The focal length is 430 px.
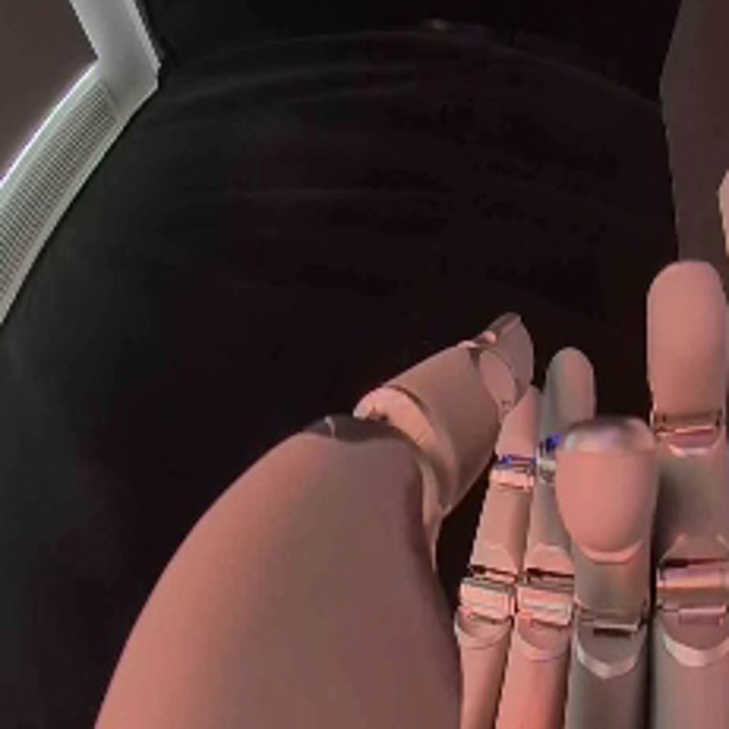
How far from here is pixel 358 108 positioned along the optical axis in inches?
39.13

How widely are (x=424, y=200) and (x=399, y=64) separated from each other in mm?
443

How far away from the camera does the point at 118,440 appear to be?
29.44 inches

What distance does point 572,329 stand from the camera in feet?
2.104

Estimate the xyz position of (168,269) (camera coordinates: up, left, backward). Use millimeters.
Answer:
(181, 427, -905)

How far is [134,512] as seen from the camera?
67.6cm

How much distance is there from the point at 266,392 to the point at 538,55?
37.59 inches

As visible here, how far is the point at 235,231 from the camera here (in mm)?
898

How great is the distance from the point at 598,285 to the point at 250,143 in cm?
83.0

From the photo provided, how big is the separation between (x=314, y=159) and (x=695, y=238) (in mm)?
781

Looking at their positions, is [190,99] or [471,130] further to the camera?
[190,99]

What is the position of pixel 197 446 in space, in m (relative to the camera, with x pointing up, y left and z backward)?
(-0.101, 0.286, -0.698)

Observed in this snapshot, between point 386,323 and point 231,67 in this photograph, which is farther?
point 231,67

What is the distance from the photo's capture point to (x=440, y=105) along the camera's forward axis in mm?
943

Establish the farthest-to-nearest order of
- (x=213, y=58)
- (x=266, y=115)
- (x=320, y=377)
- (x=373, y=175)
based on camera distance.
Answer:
1. (x=213, y=58)
2. (x=266, y=115)
3. (x=373, y=175)
4. (x=320, y=377)

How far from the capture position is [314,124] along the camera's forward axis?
100.2 cm

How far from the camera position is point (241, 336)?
30.37 inches

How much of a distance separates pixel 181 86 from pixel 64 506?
1130 mm

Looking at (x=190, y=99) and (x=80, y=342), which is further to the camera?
(x=190, y=99)

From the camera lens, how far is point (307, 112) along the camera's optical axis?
3.394ft

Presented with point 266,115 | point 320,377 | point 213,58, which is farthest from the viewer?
point 213,58

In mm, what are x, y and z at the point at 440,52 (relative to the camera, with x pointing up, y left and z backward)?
(672, -179, -1048)

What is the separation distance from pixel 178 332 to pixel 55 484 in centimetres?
36.1
